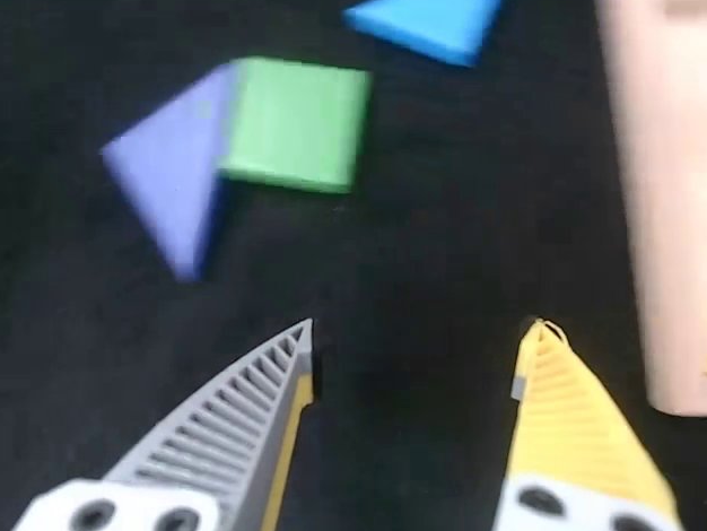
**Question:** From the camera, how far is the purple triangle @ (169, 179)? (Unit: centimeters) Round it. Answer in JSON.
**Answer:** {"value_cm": 16}

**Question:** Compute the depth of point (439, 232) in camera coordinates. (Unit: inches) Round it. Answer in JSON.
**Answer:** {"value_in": 6}

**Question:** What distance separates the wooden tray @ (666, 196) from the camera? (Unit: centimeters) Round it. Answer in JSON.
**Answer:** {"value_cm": 15}

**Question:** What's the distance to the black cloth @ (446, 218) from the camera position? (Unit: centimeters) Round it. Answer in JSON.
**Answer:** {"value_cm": 16}

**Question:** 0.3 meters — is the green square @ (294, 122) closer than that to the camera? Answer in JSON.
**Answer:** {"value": true}

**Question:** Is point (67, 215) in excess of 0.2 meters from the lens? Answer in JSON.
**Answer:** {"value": false}

